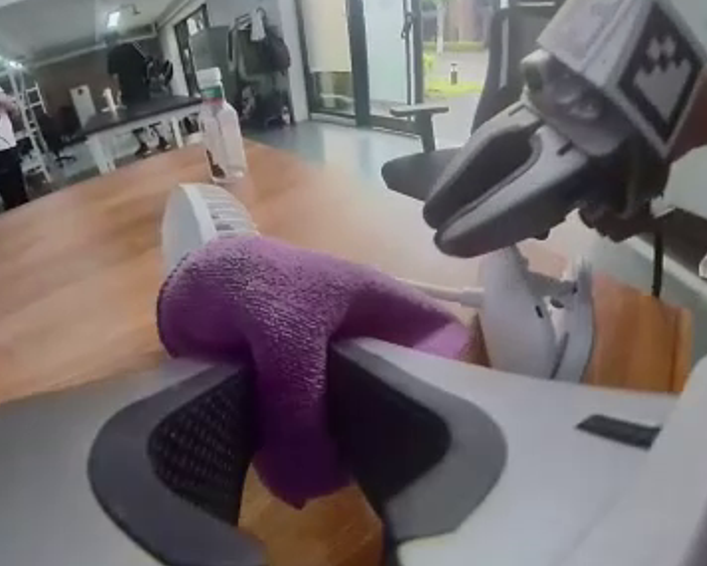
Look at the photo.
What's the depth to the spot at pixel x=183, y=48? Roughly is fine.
3.2 m
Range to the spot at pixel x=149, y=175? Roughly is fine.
0.5 m
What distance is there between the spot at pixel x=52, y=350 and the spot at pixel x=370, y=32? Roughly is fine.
3.2 m
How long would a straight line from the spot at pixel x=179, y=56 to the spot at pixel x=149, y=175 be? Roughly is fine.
4.8 m
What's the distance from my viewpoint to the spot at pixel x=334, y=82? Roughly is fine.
2.9 m
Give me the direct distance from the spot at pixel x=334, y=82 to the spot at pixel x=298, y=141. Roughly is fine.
1.0 m
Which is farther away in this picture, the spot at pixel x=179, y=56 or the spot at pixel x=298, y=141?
the spot at pixel x=179, y=56
